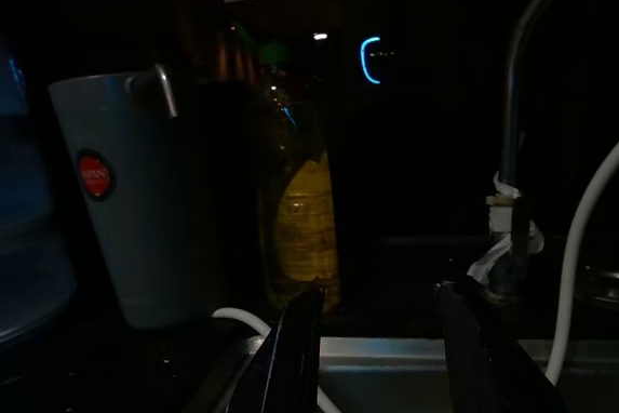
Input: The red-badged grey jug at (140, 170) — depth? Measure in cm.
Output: It's roughly 39.7 cm from the lens.
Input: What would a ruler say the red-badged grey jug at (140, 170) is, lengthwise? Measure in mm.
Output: That's around 239 mm.
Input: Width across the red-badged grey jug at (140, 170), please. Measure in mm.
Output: 112 mm, roughly.
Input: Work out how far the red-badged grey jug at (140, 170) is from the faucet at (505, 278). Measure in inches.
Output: The distance is about 13.9 in.
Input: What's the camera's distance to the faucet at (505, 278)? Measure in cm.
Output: Its depth is about 41.5 cm.
